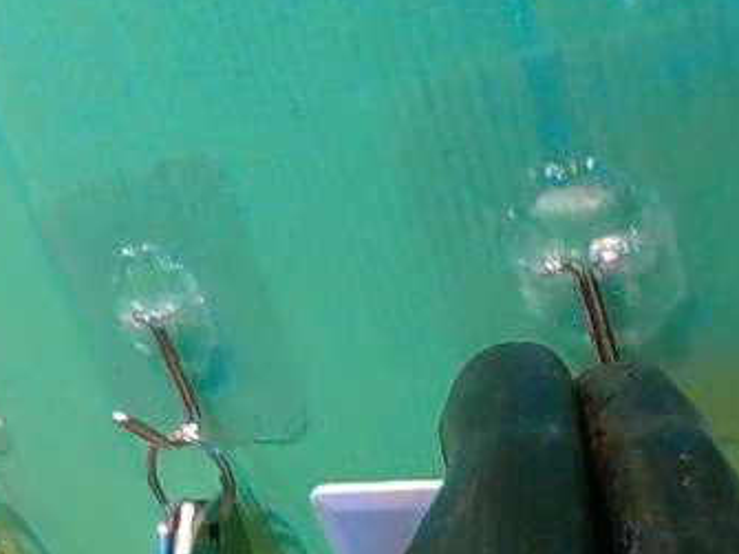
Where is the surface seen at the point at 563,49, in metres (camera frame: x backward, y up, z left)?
(-0.113, 0.029, -0.025)

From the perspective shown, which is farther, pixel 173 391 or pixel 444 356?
pixel 173 391

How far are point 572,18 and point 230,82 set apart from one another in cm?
6.1

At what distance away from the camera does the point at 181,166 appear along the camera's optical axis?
0.164 m

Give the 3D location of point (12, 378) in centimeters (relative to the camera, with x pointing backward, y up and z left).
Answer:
(-22.7, -2.5, 8.6)

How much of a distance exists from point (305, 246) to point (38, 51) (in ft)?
0.209

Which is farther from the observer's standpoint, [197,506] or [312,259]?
[197,506]

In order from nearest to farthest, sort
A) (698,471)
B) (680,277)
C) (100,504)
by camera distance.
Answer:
(698,471)
(680,277)
(100,504)

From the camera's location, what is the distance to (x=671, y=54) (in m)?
0.105

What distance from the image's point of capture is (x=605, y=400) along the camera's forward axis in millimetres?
92

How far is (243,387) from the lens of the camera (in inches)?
7.01

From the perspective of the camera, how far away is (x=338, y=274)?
5.98 inches

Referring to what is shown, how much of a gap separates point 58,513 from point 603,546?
0.207m

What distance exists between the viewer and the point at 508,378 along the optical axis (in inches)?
3.56

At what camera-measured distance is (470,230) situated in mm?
132

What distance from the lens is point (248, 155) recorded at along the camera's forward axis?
6.05 inches

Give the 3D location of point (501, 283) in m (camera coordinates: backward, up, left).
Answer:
(-0.132, -0.001, -0.020)

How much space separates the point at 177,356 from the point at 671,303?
107mm

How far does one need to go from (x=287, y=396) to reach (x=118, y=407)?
5.4cm

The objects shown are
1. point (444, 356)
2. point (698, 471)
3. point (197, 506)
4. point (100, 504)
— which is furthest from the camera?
point (100, 504)

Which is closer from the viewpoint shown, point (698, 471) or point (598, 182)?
point (698, 471)

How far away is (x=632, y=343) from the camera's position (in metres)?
0.122
